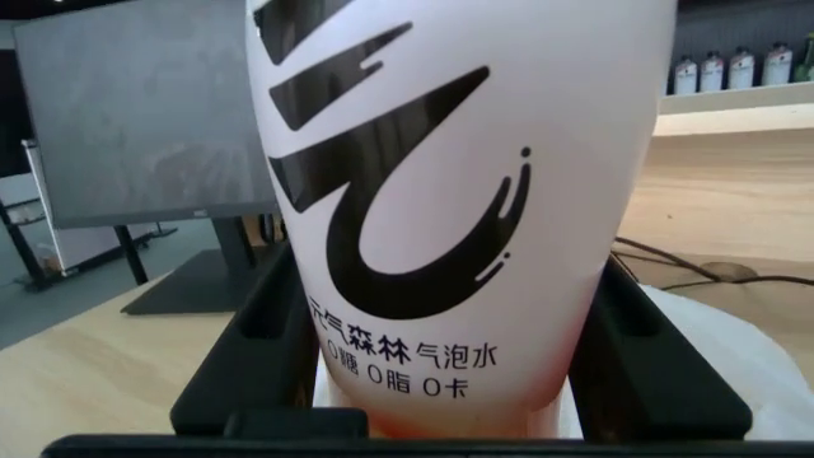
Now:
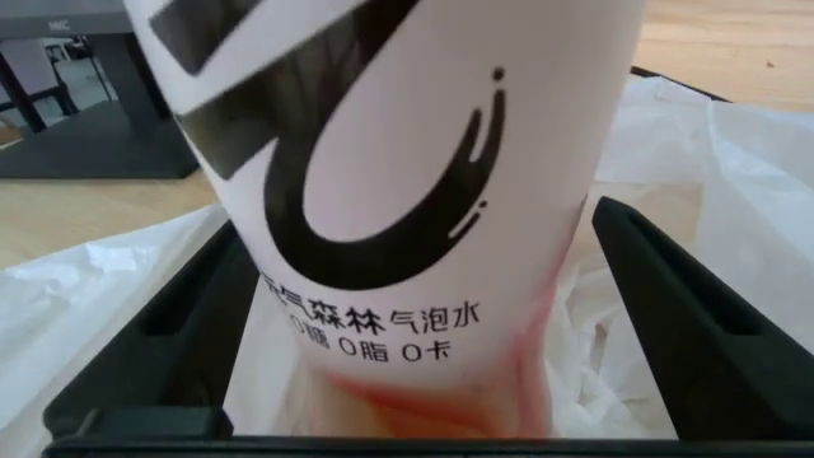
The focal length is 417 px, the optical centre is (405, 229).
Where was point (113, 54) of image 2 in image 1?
[227, 228]
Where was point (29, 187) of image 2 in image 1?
[166, 316]
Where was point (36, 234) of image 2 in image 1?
[177, 349]
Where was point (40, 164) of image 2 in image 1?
[171, 300]
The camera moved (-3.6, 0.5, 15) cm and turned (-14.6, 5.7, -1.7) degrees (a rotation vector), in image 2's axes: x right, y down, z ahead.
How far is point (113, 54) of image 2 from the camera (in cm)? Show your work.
Same point in image 1: (227, 228)
Lens distortion: small
With the camera's turn undone = (227, 228) rotated by (14.6, -5.7, 1.7) degrees = (169, 110)
Shift in x = 169 − 113 = 56 px
Pixels from centre = 169 − 405 = -236 px
Depth = (focal length × move right − pixels from centre × move ahead) ÷ shift = (417 × (-3.6) − (-236) × 15) ÷ 56 = (-1501.2 − (-3540)) ÷ 56 = 2038.8 ÷ 56 = 36.4 cm
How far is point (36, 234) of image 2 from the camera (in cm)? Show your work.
Same point in image 1: (177, 349)
Lens distortion: small
With the camera's turn undone = (177, 349) rotated by (14.6, -5.7, 1.7) degrees = (128, 236)
Shift in x = 128 − 36 = 92 px
Pixels from centre = 128 − 405 = -277 px
Depth = (focal length × move right − pixels from centre × move ahead) ÷ shift = (417 × (-3.6) − (-277) × 15) ÷ 92 = (-1501.2 − (-4155)) ÷ 92 = 2653.8 ÷ 92 = 28.8 cm
